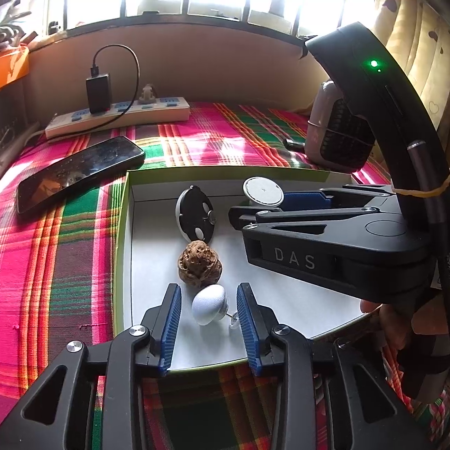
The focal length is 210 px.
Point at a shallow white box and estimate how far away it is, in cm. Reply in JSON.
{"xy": [151, 242], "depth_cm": 16.1}
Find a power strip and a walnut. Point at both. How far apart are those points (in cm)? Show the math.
Power strip: at (170, 108), depth ~ 30.1 cm
Walnut: at (199, 266), depth ~ 12.3 cm
Gap in the image plane ~ 23.2 cm
Depth gap = 30.1 - 12.3 = 17.8 cm
Straight-line distance = sqrt(gap in the image plane**2 + depth gap**2) = sqrt(23.2**2 + 17.8**2) = 29.2 cm
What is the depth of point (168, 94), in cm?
41.5
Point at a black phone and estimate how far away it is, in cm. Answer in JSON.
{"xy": [113, 156], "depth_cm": 21.7}
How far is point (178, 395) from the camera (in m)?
0.098
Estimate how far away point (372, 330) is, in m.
0.110
